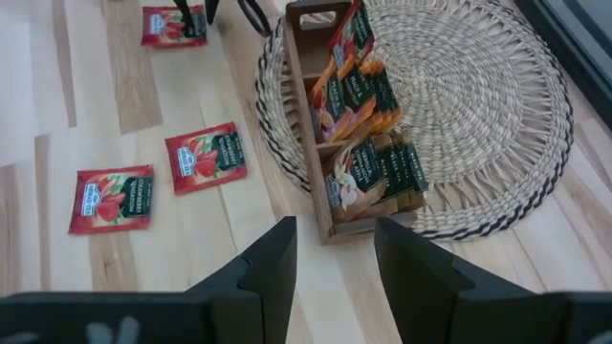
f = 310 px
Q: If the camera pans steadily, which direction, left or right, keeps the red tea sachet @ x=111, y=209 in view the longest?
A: left
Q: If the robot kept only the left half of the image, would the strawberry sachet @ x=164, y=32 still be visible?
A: yes
